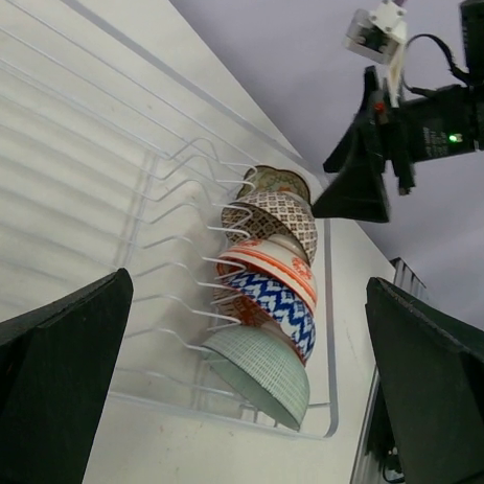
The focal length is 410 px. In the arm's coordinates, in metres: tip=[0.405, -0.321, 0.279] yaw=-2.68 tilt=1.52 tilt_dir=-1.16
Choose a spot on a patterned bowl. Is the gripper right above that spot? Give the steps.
Patterned bowl: at (252, 361)
Where the gripper would land: (42, 406)
Gap right in the picture ≈ 0.116 m
Gap up in the picture ≈ 0.034 m
Picture right, in the arm's axes = (cos(yaw), sin(yaw)) = (cos(-2.68), sin(-2.68)) = (-0.895, -0.445)
Picture up, in the arm's axes = (-sin(yaw), cos(yaw)) = (0.445, -0.895)
Move = gap right * picture right + gap up * picture up = 0.116 * (-0.895, -0.445) + 0.034 * (0.445, -0.895) = (-0.089, -0.082) m
Goal = tip + move = (0.405, -0.321) + (-0.089, -0.082) = (0.316, -0.403) m
Length of the move = sqrt((-0.089)^2 + (-0.082)^2) = 0.121 m
Lined up (within 0.02 m)? 0.121 >= 0.02, so no
